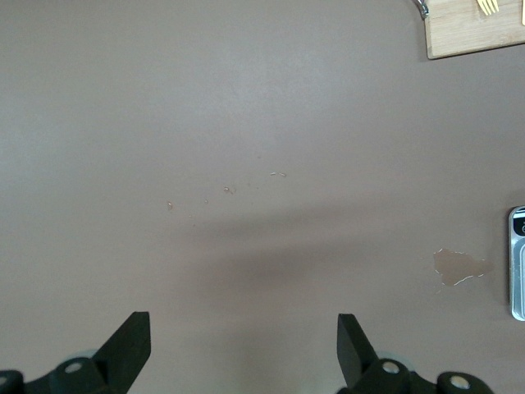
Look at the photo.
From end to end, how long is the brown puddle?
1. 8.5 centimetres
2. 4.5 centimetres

1

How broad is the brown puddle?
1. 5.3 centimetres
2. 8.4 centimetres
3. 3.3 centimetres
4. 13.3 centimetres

1

